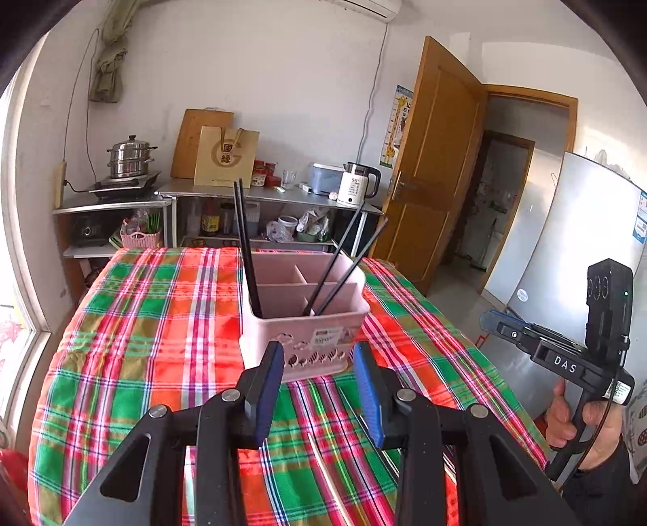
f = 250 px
What distance is the spot at pixel [290, 477] from the camera at?
a: 0.777 m b: 0.198 m c: 0.492 m d: 0.312 m
b
What distance is the caddy at [303, 319] from the camera at?
a: 1.188 m b: 0.263 m c: 0.435 m d: 0.719 m
b
What distance is the spot at pixel [163, 168] from the camera at?
a: 2.433 m b: 1.181 m
b
What distance is the spot at pixel [454, 301] from the camera at?
a: 6.568 m b: 2.257 m c: 3.850 m
b
